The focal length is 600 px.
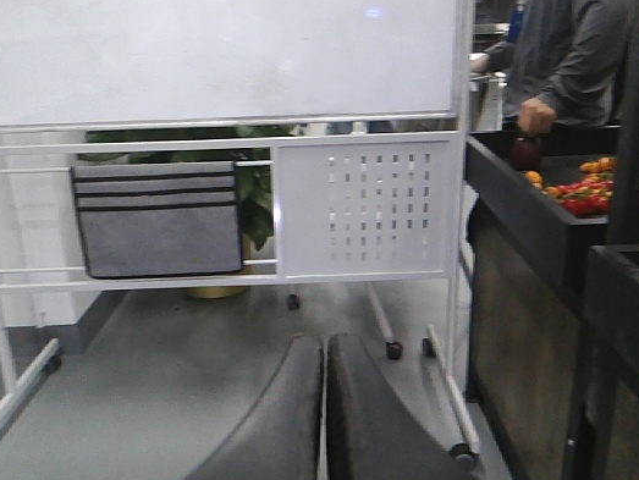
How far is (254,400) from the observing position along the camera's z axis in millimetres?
1780

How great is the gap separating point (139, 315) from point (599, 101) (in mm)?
1727

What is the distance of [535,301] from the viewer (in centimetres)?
116.6

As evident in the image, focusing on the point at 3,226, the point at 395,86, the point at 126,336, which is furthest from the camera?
the point at 126,336

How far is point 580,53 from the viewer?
137.8 centimetres

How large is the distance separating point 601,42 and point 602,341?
81.1cm

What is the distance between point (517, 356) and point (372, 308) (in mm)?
1059

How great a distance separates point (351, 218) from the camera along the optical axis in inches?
60.22

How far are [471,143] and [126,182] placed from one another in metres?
0.836

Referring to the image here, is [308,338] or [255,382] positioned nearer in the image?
[308,338]

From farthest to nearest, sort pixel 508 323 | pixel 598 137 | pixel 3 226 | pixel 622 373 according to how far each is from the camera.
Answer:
pixel 3 226
pixel 598 137
pixel 508 323
pixel 622 373

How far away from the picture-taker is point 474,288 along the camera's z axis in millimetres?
1609

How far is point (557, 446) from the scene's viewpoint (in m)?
1.085

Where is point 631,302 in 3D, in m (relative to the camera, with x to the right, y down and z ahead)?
(0.364, 0.073, 0.710)

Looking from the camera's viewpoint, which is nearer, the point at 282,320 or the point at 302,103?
the point at 302,103

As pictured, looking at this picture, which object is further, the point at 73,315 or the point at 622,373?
the point at 73,315

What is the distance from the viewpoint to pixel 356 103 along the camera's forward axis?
143.8 cm

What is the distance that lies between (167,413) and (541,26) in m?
1.453

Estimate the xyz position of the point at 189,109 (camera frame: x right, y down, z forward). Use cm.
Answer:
(-31.0, -31.3, 144.2)

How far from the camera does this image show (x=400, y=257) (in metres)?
1.565

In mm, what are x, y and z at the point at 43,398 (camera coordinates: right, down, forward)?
(-821, 473, 1823)

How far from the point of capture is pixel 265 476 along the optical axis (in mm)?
71

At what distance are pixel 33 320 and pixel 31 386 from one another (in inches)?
10.16
